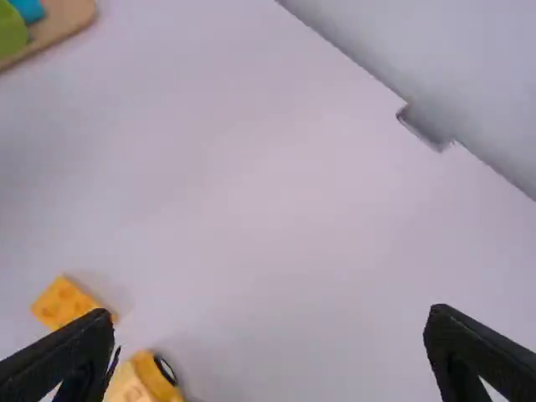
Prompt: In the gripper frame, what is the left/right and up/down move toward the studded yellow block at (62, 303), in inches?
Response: Left 6.2 in, down 4.1 in.

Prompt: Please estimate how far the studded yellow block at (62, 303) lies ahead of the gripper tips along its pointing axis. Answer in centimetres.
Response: Around 11.9 cm.

